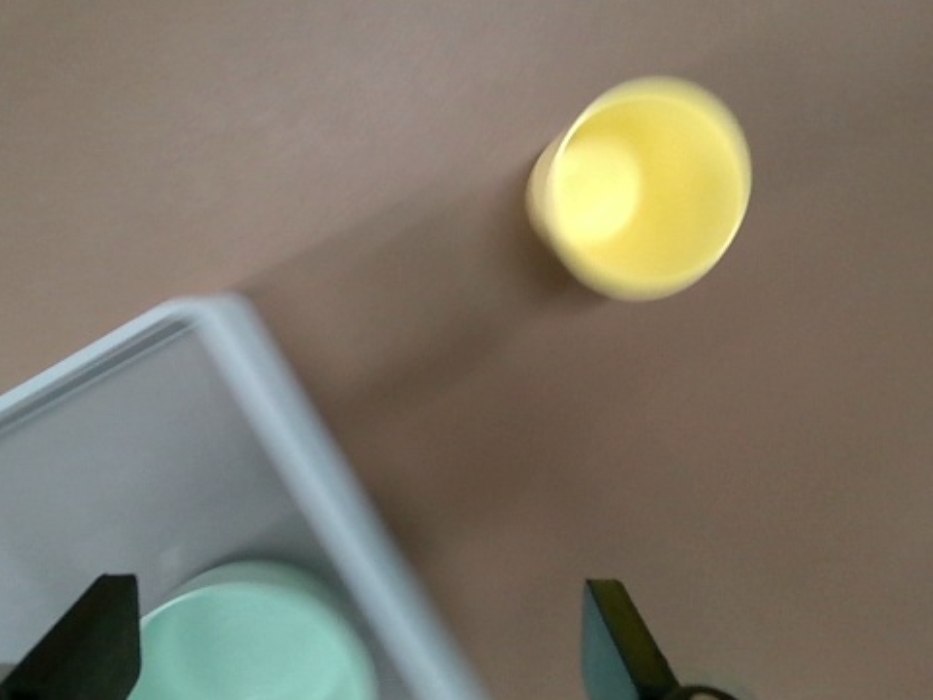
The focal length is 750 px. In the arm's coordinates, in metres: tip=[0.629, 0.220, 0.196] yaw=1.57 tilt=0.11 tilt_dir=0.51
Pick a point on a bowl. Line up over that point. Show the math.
Bowl: at (241, 687)
Where the gripper would land: (367, 358)
Gap right in the picture: about -0.070 m
Gap up in the picture: about -0.171 m
Picture right, in the arm's axes = (cos(yaw), sin(yaw)) = (cos(1.57), sin(1.57)) = (0.001, 1.000)
Picture up, in the arm's axes = (-sin(yaw), cos(yaw)) = (-1.000, 0.001)
Move = gap right * picture right + gap up * picture up = -0.070 * (0.001, 1.000) + (-0.171) * (-1.000, 0.001) = (0.171, -0.070) m
New position = tip + move = (0.629, 0.220) + (0.171, -0.070) = (0.800, 0.150) m
Distance to move = sqrt(0.171^2 + (-0.070)^2) = 0.185 m
Lined up already (within 0.02 m)? 0.185 >= 0.02, so no
